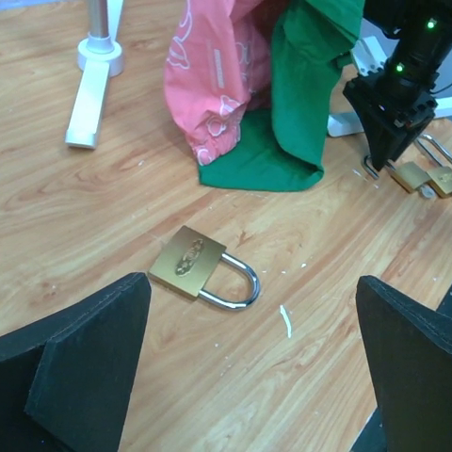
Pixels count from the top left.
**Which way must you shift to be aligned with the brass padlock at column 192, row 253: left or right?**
left

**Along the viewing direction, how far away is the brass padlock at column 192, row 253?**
around 39.5 cm

